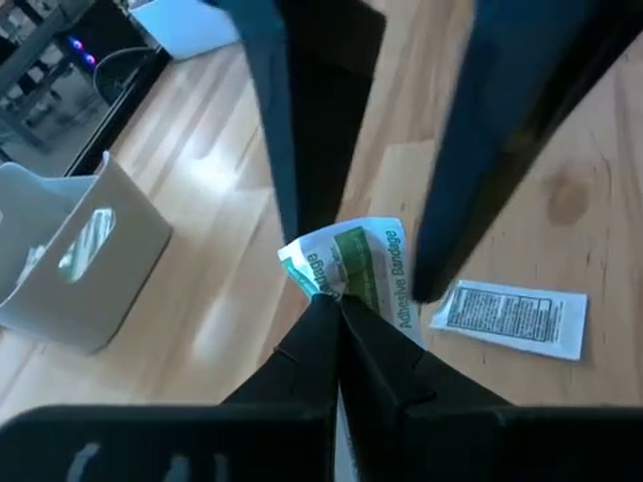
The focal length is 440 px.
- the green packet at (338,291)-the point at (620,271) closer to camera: the green packet at (338,291)
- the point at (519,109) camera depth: 7 centimetres
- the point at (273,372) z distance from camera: 7 centimetres
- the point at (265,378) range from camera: 6 centimetres
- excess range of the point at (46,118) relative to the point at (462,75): 312 centimetres
